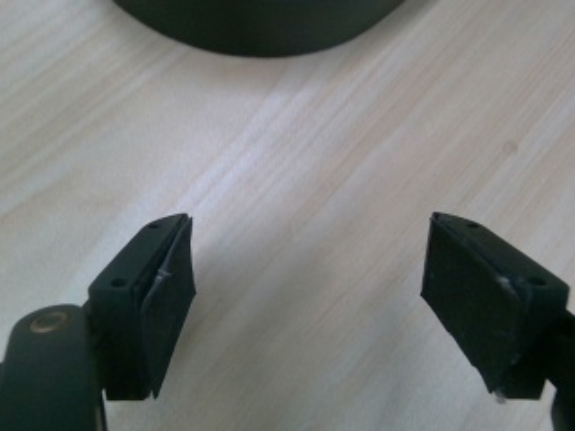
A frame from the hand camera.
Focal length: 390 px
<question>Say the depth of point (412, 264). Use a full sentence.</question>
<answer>The camera is separated from point (412, 264) by 13.8 cm.</answer>
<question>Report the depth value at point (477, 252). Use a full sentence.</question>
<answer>The camera is separated from point (477, 252) by 8.0 cm.</answer>
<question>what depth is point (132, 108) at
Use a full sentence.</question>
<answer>The distance between the lens and point (132, 108) is 13.2 cm.</answer>
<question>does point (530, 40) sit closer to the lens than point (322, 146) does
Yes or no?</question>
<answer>no</answer>
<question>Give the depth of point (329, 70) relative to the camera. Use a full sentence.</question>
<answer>From the lens, point (329, 70) is about 14.8 cm away.</answer>
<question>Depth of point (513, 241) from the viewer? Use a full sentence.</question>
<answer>The photo places point (513, 241) at a depth of 14.7 cm.</answer>
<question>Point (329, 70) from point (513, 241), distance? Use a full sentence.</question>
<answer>The Euclidean distance from point (329, 70) to point (513, 241) measures 9.3 cm.</answer>
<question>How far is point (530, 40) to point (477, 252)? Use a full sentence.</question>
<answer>The actual distance between point (530, 40) and point (477, 252) is close to 13.5 cm.</answer>
